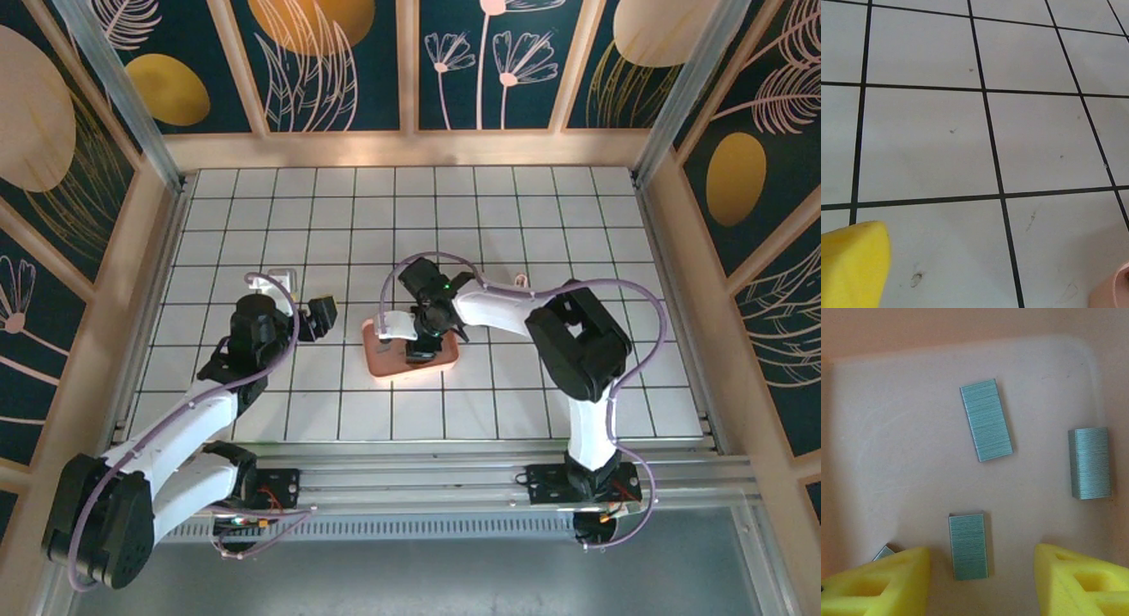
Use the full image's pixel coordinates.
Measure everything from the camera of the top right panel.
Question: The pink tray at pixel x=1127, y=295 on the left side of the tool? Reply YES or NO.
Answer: NO

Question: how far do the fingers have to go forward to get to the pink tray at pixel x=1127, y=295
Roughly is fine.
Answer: ~0.08 m

